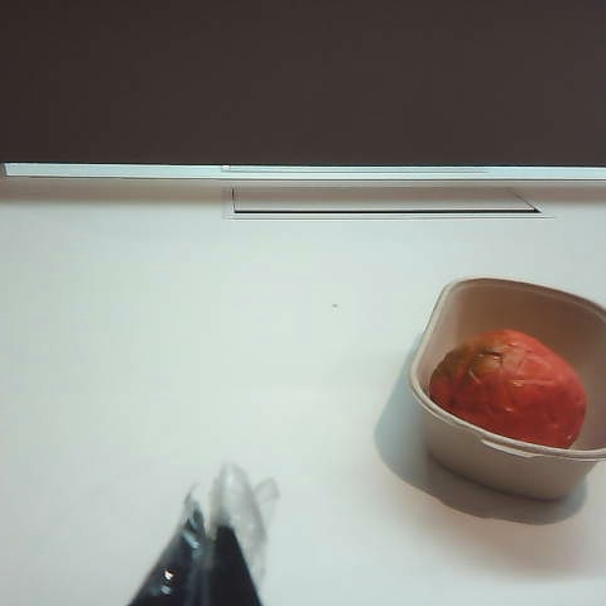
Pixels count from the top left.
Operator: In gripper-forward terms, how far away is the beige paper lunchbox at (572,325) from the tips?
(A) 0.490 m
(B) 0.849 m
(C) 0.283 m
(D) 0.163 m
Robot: (C)
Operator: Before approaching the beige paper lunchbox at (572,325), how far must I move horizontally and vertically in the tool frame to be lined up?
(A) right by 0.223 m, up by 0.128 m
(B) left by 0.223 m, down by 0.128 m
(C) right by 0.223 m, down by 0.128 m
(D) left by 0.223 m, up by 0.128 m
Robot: (C)
